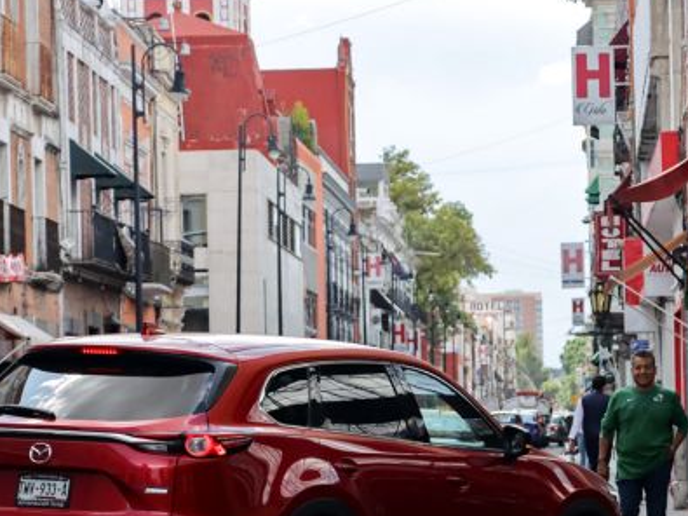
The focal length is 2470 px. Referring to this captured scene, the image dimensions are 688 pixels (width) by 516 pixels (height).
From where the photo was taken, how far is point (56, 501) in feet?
37.4

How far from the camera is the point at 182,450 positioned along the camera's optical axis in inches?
442

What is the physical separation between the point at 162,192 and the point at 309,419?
53.3 meters

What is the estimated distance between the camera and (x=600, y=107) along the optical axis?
189ft

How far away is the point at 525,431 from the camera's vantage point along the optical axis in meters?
13.6

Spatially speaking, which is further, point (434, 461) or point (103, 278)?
point (103, 278)

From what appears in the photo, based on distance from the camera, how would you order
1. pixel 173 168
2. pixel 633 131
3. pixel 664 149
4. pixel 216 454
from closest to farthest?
1. pixel 216 454
2. pixel 664 149
3. pixel 633 131
4. pixel 173 168

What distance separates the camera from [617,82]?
65086 millimetres

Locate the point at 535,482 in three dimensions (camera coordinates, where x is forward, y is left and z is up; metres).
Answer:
(13.63, -1.06, -1.23)

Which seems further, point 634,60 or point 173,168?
point 173,168

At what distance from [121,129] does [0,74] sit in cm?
1396

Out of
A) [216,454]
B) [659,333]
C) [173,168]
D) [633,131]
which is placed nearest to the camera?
[216,454]

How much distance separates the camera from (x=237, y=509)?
36.8 feet

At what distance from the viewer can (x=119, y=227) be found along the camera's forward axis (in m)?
55.4

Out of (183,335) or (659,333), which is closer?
(183,335)

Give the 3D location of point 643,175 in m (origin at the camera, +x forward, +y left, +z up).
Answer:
(49.35, -5.99, 1.65)

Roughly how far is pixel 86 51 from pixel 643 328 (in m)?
15.1

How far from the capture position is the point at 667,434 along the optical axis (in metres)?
17.5

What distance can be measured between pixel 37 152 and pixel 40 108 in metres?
0.95

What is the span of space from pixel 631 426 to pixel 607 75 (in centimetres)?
4202

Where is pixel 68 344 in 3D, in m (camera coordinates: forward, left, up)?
(11.95, 1.33, -0.42)

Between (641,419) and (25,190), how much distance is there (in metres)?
30.8

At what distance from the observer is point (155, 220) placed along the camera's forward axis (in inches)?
2432
